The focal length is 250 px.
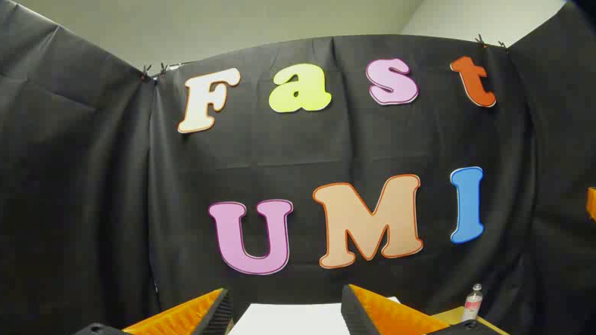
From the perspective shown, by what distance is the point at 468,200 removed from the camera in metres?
0.68

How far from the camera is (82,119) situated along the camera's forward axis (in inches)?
22.68

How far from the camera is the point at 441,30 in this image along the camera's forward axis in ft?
4.48

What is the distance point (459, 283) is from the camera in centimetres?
63.7

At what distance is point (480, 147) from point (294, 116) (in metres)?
0.71

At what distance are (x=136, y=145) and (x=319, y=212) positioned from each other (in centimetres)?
78.8

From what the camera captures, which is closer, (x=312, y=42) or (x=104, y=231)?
(x=104, y=231)

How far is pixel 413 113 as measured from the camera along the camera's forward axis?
30.43 inches

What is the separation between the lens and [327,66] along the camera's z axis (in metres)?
0.87

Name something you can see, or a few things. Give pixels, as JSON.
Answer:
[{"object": "bottle", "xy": [472, 303]}]

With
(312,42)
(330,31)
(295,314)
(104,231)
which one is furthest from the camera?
(330,31)

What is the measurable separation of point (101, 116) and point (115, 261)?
615 mm

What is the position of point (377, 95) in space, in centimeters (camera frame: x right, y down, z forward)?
(28.9, -29.5, 80.8)

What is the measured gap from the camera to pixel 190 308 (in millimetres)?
108

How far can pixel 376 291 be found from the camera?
0.66 m

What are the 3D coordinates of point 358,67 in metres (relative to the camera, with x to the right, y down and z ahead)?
(0.241, -0.444, 0.855)

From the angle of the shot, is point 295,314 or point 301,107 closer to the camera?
point 295,314

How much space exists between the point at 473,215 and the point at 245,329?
800 mm
